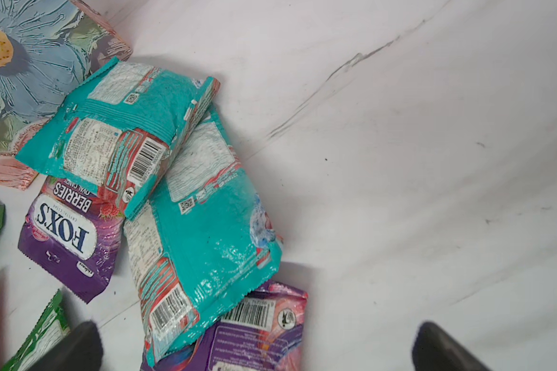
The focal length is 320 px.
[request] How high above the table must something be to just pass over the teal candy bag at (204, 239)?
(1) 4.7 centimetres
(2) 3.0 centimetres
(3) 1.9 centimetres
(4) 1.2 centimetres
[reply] 1
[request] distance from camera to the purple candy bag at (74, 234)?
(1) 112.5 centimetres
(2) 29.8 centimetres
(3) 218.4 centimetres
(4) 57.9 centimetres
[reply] 2
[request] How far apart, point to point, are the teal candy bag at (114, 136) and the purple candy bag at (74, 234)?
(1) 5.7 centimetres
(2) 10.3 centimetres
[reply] 2
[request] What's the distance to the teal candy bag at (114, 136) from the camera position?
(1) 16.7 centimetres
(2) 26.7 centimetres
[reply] 2
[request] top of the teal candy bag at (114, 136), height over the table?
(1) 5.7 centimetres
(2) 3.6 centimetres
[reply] 1
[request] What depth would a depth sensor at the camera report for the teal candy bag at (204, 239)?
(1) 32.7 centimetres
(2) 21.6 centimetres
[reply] 2
